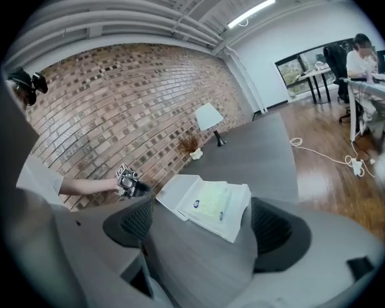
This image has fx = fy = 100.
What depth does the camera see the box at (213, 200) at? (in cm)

The depth is 27 centimeters.

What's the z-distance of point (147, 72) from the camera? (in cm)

Somewhere near 80 centimeters.

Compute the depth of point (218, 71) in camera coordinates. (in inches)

Estimated at 75 inches.

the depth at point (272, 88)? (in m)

The depth is 2.13 meters.

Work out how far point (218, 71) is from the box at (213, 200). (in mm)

Estimated: 2765 millimeters.

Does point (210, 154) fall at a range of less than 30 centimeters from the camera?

no

